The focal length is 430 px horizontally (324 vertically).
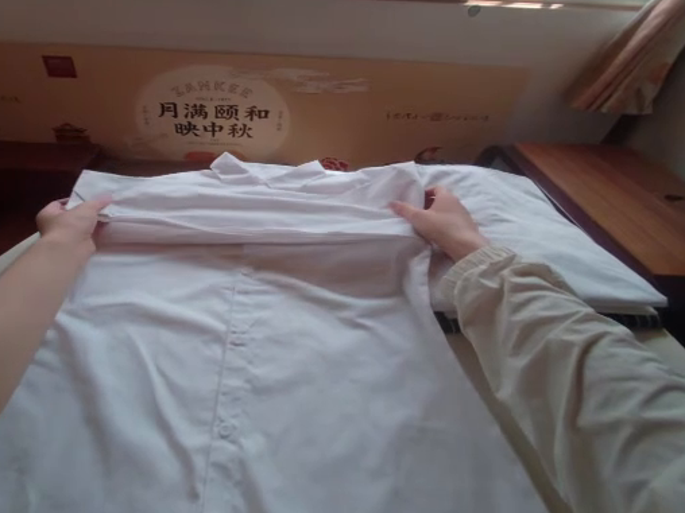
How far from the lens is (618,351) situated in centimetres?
36.0

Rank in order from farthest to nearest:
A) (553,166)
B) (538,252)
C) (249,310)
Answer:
(553,166)
(538,252)
(249,310)

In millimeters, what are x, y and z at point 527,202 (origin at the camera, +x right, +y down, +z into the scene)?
(261, -107, 652)

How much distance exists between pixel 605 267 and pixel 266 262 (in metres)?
0.388

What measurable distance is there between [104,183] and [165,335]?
29.0 centimetres

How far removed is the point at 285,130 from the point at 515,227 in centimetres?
108.1

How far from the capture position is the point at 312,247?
1.863ft

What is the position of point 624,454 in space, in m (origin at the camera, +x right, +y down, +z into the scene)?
(0.162, 0.146, 0.333)

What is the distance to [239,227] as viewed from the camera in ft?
1.819

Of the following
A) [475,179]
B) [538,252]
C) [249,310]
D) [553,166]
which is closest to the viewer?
[249,310]

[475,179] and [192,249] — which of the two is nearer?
[192,249]

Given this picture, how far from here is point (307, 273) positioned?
0.542 metres

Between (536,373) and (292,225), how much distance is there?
1.004 ft

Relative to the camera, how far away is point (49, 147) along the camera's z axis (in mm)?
1417

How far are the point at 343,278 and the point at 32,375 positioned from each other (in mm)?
336

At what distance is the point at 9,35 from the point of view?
0.996 meters

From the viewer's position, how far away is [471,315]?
44.8cm

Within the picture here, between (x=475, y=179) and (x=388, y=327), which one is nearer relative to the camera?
(x=388, y=327)

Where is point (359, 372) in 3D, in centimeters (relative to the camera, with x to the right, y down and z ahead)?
(1.1, 14.0, 46.9)

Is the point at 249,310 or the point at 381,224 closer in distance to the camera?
the point at 249,310

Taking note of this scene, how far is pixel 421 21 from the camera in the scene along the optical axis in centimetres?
120.3

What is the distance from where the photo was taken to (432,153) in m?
1.642

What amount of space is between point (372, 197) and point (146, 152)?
1.274m
